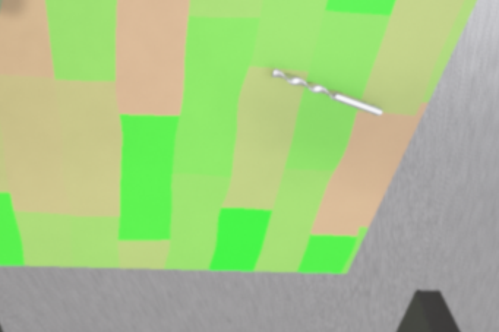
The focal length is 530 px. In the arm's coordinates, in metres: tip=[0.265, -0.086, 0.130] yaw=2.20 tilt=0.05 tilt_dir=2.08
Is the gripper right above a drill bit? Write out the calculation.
Drill bit: at (329, 92)
Spot straight below the gripper: (186, 21)
Gap right in the image ≈ 0.064 m
Gap up in the image ≈ -0.036 m
Image right, in the arm's axes = (cos(yaw), sin(yaw)) = (cos(2.20), sin(2.20)) = (-0.589, 0.808)
Image up, in the arm's axes = (-sin(yaw), cos(yaw)) = (-0.808, -0.589)
Move = gap right × image right + gap up × image up = 0.064 × (-0.589, 0.808) + (-0.036) × (-0.808, -0.589) = (-0.009, 0.073) m
Target = tip + move = (0.265, -0.086) + (-0.009, 0.073) = (0.256, -0.013) m
Length of the move = √((-0.009)² + 0.073²) = 0.074 m
Lined up (within 0.02 m)? 0.074 ≥ 0.02, so no
